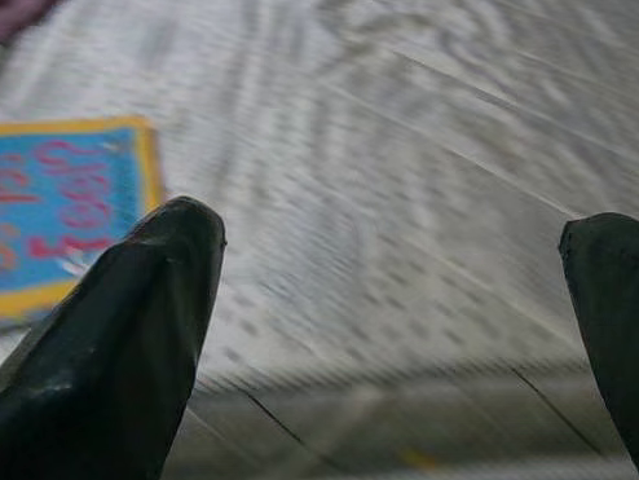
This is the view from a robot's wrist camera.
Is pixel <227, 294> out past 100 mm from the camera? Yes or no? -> yes
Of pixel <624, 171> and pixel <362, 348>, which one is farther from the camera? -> pixel <624, 171>
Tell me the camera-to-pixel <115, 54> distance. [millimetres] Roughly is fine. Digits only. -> 478
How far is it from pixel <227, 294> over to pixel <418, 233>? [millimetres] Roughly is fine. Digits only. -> 130
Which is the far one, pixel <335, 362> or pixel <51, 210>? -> pixel <51, 210>
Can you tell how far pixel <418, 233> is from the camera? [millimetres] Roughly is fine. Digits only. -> 350
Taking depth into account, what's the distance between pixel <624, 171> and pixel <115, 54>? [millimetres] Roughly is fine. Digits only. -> 449
